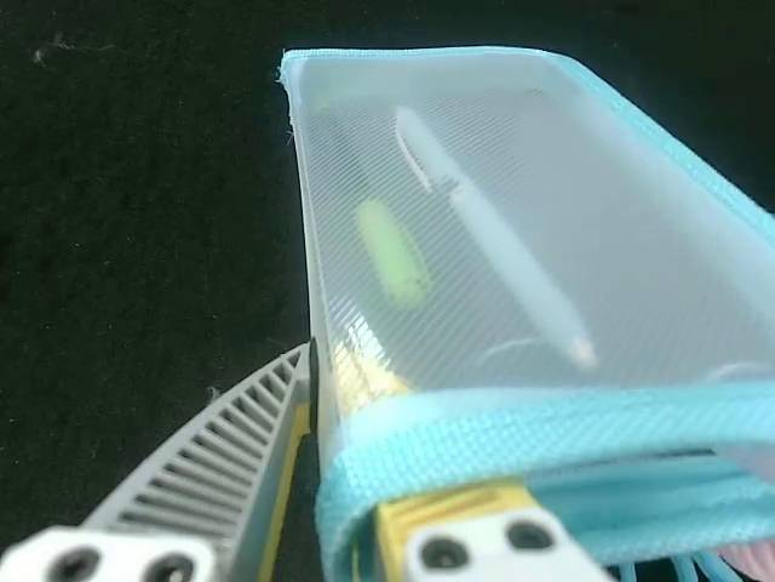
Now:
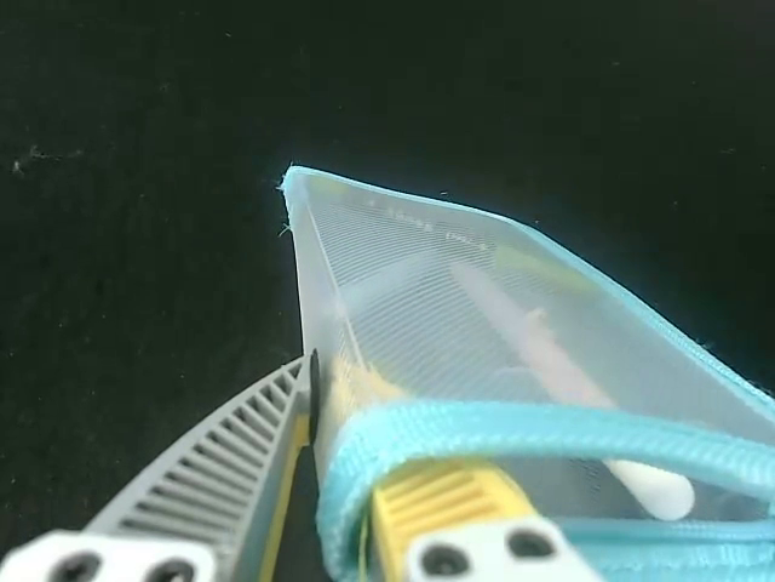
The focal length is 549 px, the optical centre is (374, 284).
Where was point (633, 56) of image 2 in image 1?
out of view
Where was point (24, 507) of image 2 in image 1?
[22, 452]
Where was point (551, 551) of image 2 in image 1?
on the gripper
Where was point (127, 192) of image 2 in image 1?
[163, 95]
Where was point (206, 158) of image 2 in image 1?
[257, 63]
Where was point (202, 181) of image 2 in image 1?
[251, 90]
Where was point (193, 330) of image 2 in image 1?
[230, 263]
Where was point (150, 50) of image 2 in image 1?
out of view
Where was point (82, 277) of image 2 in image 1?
[106, 189]
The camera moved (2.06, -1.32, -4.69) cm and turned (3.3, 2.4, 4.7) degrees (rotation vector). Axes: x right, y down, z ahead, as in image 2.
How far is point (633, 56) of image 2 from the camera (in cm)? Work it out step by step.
In image 1: out of view, so can't triangulate
Estimated depth ~ 37.4 cm
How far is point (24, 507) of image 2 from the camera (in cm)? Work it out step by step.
In image 1: (22, 452)
Lens distortion: small
Corrected for the turn = (22, 452) rotated by (-3.3, -2.4, -4.7) degrees = (-2, 524)
Parallax in x = -2 - 24 = -26 px
Pixels from centre = -2 - 374 = -376 px
Depth = (focal length * move right - pixels from centre * move ahead) / parallax = (549 * 2.06 - (-376) * (-4.69)) / (-26) = (1130.94 - 1763.44) / (-26) = -632.5 / (-26) = 24.3 cm
